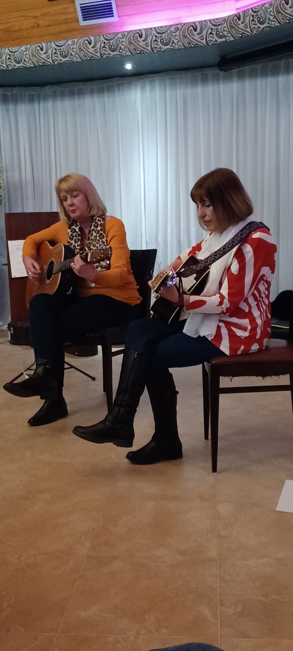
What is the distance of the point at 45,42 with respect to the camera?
4.24 m

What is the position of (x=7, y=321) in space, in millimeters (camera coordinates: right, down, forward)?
(-1304, -38, 5496)

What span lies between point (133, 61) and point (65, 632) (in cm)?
395

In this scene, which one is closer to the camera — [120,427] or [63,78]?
[120,427]

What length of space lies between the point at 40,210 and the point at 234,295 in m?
3.58

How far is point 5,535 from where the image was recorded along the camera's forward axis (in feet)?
5.93

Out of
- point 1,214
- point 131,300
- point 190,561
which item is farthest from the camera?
point 1,214

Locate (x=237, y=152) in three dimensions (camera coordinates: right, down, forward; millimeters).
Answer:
(728, -1389, 4699)

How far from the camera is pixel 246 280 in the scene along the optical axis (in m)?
2.07

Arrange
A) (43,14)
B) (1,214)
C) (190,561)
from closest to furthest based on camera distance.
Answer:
(190,561), (43,14), (1,214)

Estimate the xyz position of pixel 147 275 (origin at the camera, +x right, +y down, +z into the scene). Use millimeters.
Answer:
(4, -262, 3100)

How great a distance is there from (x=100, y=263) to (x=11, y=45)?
2.67 m

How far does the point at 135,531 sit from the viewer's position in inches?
71.0

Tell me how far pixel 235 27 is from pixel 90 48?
1026 mm

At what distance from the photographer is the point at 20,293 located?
4504 mm

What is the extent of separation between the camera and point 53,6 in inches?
173

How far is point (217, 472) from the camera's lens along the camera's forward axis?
7.23 ft

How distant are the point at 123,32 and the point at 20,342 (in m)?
2.26

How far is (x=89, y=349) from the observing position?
14.1 ft

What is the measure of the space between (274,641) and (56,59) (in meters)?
4.02

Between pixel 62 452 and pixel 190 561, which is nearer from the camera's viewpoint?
pixel 190 561

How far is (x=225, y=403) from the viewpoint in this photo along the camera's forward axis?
120 inches

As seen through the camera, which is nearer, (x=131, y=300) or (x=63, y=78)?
(x=131, y=300)
